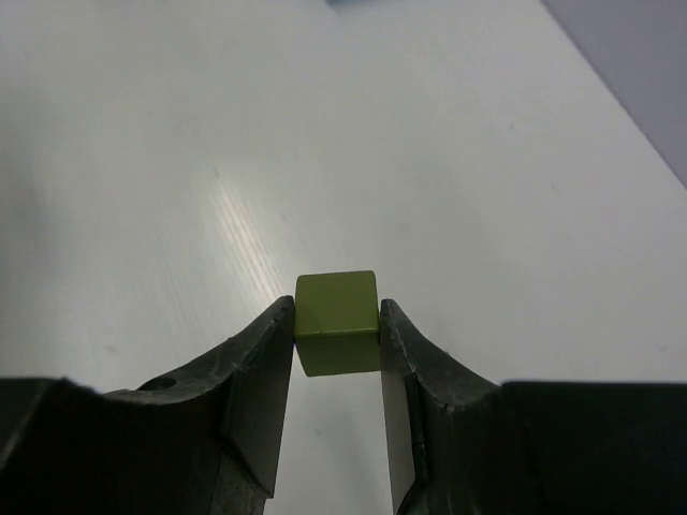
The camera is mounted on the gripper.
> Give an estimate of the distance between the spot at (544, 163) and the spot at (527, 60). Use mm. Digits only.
142
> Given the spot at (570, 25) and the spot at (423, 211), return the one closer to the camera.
spot at (423, 211)
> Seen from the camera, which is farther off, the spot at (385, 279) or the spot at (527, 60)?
spot at (527, 60)
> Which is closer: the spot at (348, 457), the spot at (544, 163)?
spot at (348, 457)
